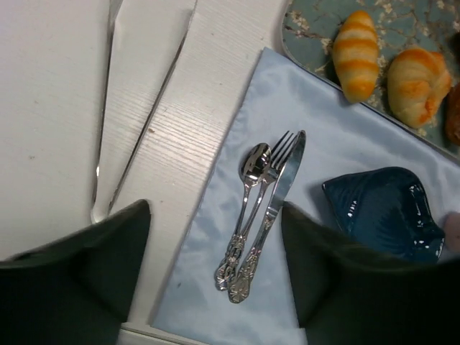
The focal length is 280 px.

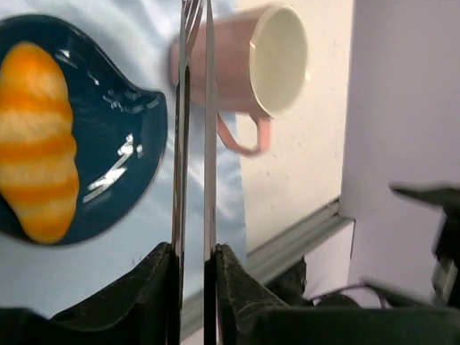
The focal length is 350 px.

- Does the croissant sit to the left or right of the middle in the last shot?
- Left.
